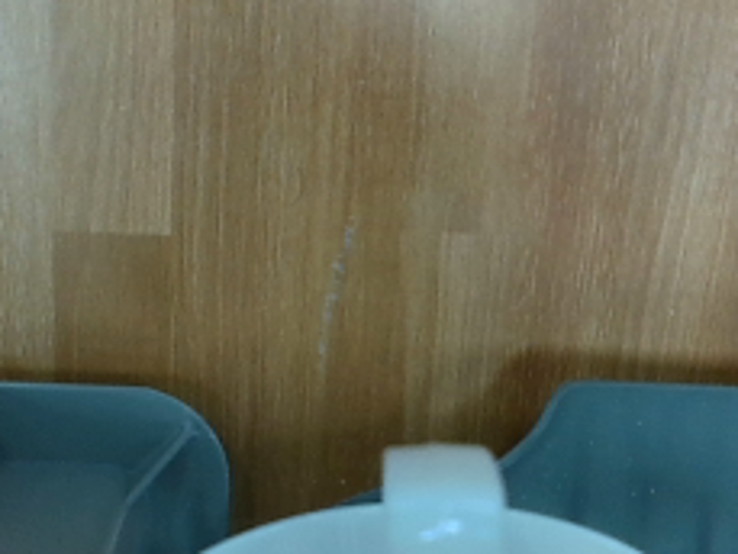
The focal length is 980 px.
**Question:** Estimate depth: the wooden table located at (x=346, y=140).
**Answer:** about 23.0 centimeters

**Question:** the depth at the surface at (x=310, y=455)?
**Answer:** about 24.6 centimeters

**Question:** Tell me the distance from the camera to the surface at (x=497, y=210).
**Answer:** about 23.5 centimeters

